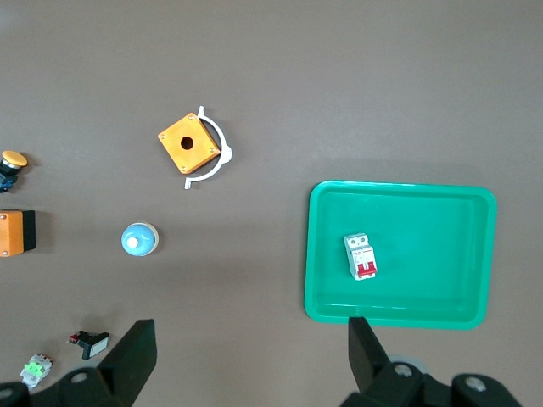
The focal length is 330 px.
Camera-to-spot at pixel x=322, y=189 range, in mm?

Close to 583 mm.

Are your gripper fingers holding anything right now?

No, they are open and empty.

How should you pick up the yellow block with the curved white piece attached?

Grip the block's sides gently.

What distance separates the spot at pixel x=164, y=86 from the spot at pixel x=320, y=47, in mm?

292 mm or so.

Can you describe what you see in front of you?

A grey surface holds a green tray with a small white and red device in it, a yellow block with a curved white piece, a round blue object and several other small parts, with black gripper fingers at the bottom edge.

